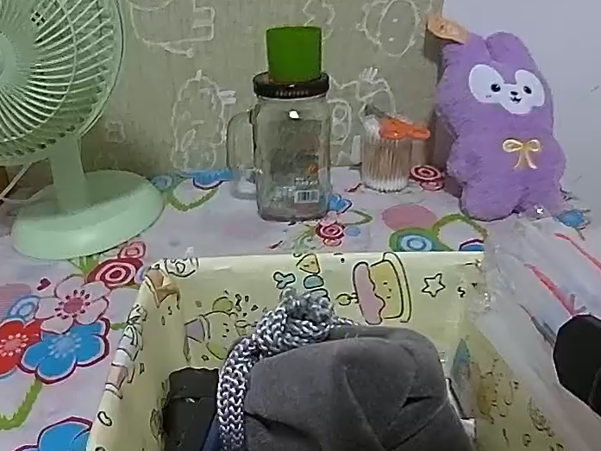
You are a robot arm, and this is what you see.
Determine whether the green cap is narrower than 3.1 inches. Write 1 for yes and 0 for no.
1

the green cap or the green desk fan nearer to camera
The green desk fan

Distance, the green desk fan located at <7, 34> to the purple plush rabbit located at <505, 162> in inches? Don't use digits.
Eighteen inches

